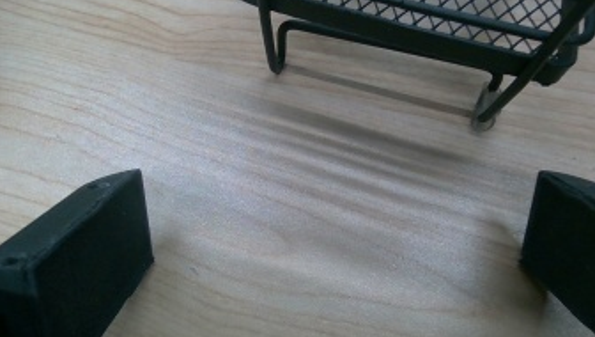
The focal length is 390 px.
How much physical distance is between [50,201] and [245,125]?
0.056 meters

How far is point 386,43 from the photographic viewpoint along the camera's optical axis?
0.312ft

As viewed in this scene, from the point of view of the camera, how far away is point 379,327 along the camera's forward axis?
0.090 meters

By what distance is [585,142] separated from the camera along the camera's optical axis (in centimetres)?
10.9

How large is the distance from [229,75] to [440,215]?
0.075 metres

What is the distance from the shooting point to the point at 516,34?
7.7cm

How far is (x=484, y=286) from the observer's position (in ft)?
0.305

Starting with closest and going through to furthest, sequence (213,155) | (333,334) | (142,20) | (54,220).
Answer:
(54,220) < (333,334) < (213,155) < (142,20)

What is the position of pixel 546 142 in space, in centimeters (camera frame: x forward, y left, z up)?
(10.9, -7.2, 0.7)

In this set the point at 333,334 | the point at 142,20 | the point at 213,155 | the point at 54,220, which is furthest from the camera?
the point at 142,20

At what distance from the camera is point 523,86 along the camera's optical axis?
8.5 centimetres

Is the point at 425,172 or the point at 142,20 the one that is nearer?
the point at 425,172

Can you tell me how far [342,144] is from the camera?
0.110m

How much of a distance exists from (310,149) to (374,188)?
0.069 feet

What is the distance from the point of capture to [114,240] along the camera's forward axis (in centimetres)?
7.2

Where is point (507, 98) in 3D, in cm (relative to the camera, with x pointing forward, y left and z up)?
(9.1, -5.1, 1.7)

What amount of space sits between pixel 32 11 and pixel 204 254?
0.361 feet

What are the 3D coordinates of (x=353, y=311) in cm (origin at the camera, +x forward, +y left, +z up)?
(9.1, -1.3, -3.4)

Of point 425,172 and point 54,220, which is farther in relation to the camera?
point 425,172

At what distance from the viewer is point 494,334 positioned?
3.49 inches

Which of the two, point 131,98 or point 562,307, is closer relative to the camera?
point 562,307

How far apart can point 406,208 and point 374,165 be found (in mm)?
15
